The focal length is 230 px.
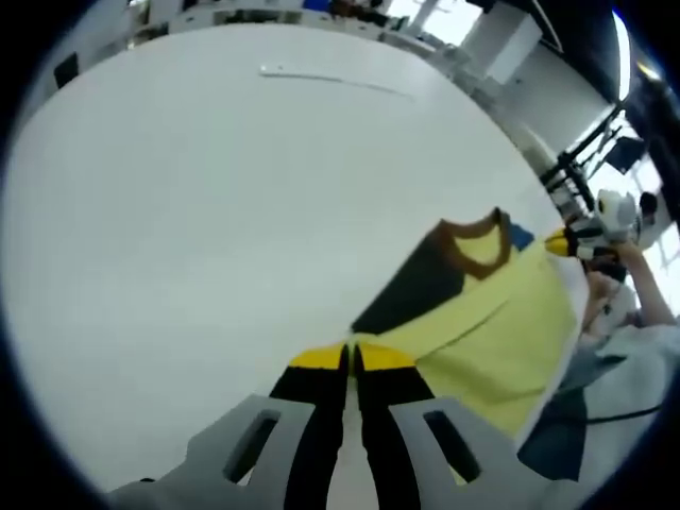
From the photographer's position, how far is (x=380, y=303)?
0.142 metres

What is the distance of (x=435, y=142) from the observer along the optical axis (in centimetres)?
27.8

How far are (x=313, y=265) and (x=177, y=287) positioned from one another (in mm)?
88

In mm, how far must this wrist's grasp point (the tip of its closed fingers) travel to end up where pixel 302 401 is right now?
65

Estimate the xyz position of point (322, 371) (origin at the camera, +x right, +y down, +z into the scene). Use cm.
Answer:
(-1.0, 4.7, 7.8)

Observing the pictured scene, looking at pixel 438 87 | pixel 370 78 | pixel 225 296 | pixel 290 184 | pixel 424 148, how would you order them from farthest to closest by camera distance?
pixel 438 87 > pixel 370 78 > pixel 424 148 > pixel 290 184 > pixel 225 296

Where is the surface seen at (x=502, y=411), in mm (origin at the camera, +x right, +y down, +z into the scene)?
(136, 144, 125)

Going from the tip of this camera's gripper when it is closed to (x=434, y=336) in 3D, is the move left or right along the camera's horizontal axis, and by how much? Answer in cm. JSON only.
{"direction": "right", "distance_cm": 6.2}

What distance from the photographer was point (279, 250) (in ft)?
0.451

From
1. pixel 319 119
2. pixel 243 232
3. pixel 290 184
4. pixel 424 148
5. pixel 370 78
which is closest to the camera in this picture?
pixel 243 232

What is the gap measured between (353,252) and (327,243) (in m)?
0.018

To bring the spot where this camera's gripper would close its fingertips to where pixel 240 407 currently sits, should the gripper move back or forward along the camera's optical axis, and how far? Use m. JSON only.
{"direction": "back", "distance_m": 0.073}

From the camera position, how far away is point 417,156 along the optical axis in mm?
241

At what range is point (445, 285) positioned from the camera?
0.547 ft

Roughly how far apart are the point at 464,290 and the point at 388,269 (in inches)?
2.93

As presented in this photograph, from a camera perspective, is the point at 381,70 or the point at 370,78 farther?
the point at 381,70

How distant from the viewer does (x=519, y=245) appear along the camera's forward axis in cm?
23.9

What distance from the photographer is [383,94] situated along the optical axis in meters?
0.309

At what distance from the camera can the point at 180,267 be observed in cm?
10.9

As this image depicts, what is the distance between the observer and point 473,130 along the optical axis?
0.396m

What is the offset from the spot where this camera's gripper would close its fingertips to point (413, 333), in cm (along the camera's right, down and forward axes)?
(4.6, 0.5, 1.4)

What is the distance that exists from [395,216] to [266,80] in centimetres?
25.9

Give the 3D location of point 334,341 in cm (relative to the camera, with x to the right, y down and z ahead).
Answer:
(-0.8, 5.3, 12.3)

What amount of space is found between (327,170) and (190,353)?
16.7 cm

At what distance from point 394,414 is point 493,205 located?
0.989 feet

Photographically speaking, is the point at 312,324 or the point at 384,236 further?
the point at 384,236

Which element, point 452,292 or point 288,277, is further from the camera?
point 452,292
